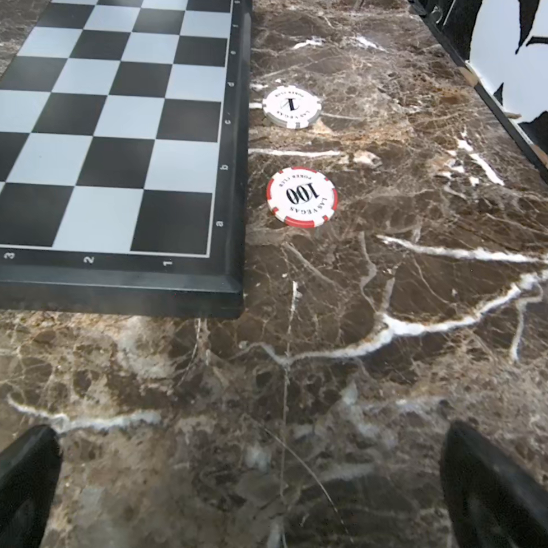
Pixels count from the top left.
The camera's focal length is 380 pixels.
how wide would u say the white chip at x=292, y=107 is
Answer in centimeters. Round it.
4 cm
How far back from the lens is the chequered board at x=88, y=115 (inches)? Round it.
8 in
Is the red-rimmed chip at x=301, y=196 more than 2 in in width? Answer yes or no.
No
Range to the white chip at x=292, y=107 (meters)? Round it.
0.25 m
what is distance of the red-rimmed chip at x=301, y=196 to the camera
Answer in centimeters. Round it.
21 cm
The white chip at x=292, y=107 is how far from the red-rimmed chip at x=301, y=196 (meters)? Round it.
0.07 m
